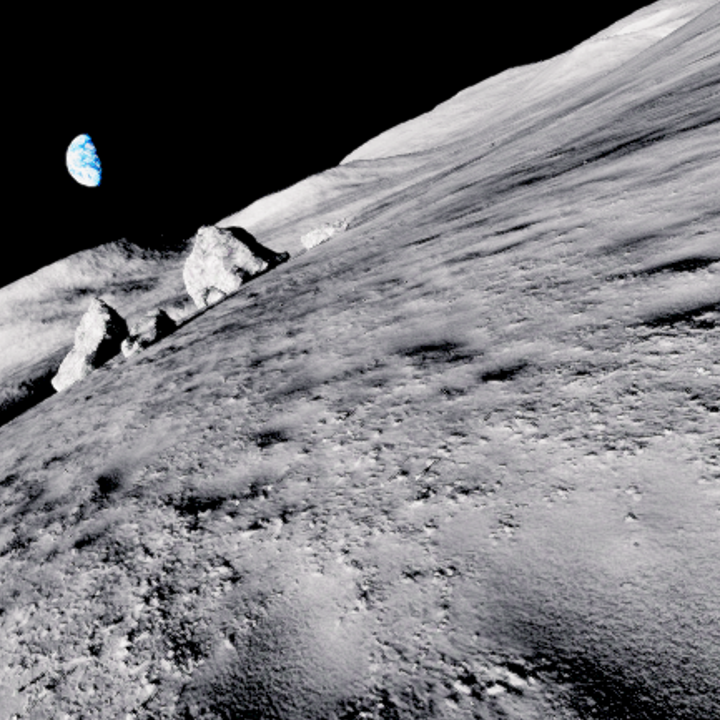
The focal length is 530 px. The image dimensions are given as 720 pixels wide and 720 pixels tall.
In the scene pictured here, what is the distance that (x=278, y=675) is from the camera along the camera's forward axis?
2.66 m

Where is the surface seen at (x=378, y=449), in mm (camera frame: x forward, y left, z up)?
(4254, -121, -704)

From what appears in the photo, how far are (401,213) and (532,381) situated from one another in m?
18.1

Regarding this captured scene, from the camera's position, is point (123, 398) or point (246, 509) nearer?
point (246, 509)

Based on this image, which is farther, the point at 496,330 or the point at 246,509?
the point at 496,330

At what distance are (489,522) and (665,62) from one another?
29.9m

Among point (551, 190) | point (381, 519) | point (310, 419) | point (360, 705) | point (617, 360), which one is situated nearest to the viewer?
point (360, 705)

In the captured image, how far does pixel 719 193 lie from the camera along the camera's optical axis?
6.37 meters

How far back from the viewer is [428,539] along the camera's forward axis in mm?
3143

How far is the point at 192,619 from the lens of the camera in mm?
3279

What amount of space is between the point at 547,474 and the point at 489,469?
36 centimetres

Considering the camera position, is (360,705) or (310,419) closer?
(360,705)

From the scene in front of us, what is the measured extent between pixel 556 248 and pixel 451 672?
19.3ft

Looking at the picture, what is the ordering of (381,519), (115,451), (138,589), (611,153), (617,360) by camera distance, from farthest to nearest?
1. (611,153)
2. (115,451)
3. (617,360)
4. (138,589)
5. (381,519)

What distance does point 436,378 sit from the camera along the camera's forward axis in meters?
5.05

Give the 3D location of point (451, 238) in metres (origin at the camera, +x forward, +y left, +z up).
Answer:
(10.74, -1.75, 2.40)

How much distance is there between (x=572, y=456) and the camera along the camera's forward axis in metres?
3.32

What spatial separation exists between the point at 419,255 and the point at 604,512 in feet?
27.2

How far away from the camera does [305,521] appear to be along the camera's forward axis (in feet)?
12.4

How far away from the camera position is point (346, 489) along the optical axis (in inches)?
154

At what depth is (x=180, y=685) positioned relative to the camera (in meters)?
2.83

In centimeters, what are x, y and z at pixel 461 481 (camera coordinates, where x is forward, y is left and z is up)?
(351, -62, -77)

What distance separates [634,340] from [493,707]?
2960mm
